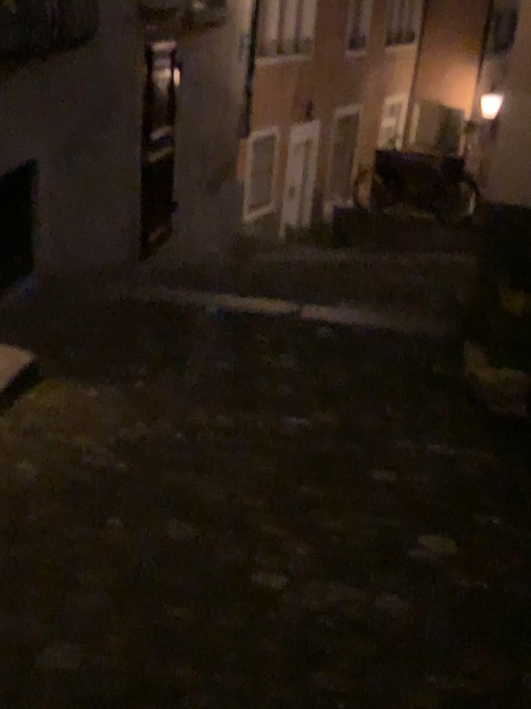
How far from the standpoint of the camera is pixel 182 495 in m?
2.74

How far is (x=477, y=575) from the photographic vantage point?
2.49 metres

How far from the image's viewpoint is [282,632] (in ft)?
6.89

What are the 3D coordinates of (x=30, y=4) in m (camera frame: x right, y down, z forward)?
(-1.19, -1.77, 4.30)

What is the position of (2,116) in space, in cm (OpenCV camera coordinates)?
(-139, -126, 449)

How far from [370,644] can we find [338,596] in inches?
7.9

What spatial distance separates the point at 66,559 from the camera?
2.28 metres

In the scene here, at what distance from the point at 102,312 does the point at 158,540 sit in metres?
2.52

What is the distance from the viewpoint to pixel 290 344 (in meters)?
4.59

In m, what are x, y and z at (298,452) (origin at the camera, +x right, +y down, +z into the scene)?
(0.12, 0.36, 3.19)

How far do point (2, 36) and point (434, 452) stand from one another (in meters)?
2.86

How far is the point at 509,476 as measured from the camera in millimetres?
3191

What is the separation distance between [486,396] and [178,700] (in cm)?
245

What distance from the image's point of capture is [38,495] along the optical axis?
2.59 metres

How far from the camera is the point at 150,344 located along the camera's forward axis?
430 cm

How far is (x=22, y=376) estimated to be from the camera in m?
3.46
